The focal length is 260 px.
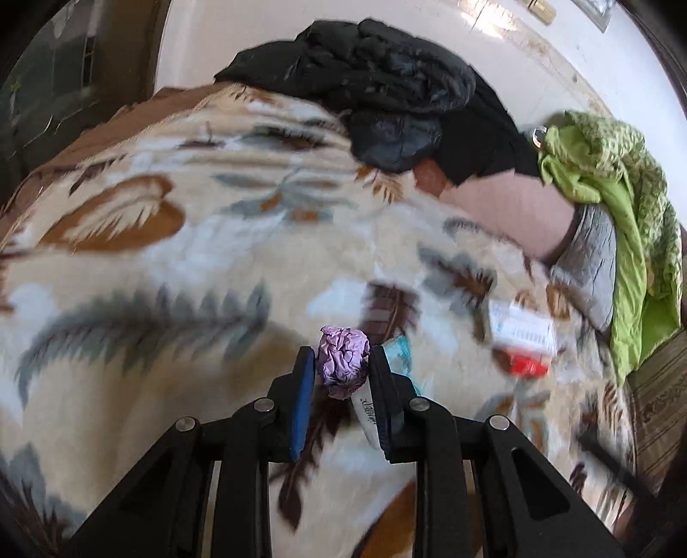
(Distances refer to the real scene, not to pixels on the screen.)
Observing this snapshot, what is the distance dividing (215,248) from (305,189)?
0.145 m

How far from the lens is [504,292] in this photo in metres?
0.343

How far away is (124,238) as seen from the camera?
164 mm

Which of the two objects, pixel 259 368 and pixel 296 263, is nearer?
pixel 259 368

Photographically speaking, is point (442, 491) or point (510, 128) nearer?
point (442, 491)

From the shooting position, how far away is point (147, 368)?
12.4 centimetres

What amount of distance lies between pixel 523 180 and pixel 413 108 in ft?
1.006

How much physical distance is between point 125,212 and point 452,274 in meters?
0.371

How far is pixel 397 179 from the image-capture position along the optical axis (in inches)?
16.49

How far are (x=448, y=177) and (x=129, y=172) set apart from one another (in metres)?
0.536

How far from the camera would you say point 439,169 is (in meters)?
0.470

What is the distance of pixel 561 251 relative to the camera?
52.1 centimetres

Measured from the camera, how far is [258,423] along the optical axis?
0.221 ft

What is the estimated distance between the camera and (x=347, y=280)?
221mm

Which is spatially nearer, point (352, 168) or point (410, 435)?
point (410, 435)

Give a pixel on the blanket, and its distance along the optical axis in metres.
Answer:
(172, 275), 0.171 metres

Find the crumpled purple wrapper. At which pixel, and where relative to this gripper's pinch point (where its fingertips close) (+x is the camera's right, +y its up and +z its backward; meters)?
[344, 359], offset (0.001, 0.005, 0.027)

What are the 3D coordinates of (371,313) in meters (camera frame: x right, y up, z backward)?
(0.024, -0.024, -0.222)

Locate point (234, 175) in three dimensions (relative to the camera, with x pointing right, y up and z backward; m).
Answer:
(-0.124, 0.127, -0.267)
